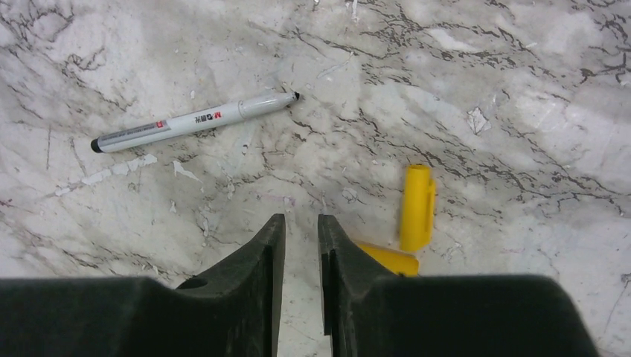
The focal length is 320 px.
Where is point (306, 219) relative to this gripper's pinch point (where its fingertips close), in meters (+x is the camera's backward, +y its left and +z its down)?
(-0.027, -0.001, 0.003)

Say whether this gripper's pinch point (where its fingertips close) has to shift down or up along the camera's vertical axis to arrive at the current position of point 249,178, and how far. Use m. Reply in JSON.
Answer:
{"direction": "up", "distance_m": 0.019}

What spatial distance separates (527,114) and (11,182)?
319 millimetres

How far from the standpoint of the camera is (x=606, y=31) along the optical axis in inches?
4.87

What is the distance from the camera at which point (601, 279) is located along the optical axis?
0.486 feet

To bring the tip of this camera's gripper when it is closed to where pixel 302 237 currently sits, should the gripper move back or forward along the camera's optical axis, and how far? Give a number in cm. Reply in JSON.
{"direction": "forward", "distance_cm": 3.1}

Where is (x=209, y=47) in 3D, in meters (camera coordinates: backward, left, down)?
(-0.163, 0.055, -0.068)

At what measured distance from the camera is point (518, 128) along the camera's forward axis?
0.458 ft

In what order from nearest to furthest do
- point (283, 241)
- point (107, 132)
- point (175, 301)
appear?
point (175, 301) < point (283, 241) < point (107, 132)

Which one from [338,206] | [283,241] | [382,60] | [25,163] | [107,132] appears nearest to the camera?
[283,241]

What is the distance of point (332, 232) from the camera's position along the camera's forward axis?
0.116m

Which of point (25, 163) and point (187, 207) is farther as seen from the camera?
point (25, 163)

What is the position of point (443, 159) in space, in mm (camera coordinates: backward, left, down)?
(-151, -59, -10)

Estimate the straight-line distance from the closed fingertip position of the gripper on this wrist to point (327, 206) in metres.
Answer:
0.026

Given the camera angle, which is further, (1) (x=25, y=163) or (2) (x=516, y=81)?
(1) (x=25, y=163)

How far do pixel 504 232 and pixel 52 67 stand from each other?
26.7 cm

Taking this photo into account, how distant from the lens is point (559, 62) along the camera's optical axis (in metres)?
0.130

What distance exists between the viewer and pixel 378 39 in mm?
144

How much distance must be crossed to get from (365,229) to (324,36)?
9.8cm

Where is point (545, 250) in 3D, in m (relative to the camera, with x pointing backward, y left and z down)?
(-0.151, -0.108, 0.033)

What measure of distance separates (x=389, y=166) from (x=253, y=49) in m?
0.088

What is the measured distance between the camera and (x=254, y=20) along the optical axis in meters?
0.154

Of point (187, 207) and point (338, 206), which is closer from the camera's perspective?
point (338, 206)

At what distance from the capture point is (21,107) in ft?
0.669

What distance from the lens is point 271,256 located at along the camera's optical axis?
9.6 cm

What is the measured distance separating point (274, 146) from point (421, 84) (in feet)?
0.255

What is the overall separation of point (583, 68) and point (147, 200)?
0.760 feet
